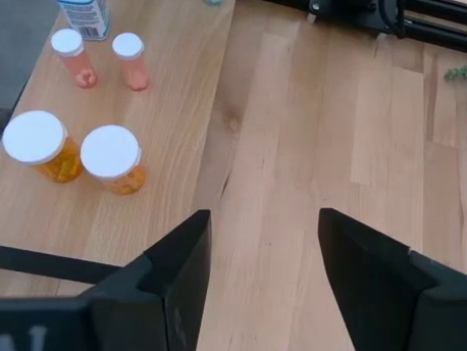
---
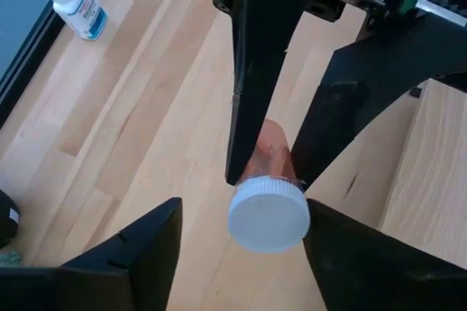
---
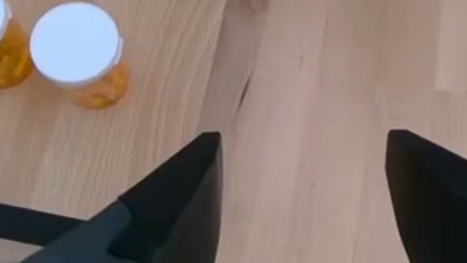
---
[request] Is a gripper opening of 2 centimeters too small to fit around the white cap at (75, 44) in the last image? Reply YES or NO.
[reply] YES
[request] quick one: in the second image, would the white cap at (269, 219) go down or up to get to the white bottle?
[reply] Up
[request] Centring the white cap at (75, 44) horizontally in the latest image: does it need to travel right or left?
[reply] Right
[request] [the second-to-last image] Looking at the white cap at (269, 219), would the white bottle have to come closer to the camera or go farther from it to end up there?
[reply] Closer
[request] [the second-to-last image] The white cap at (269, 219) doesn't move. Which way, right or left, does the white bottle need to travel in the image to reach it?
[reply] Right
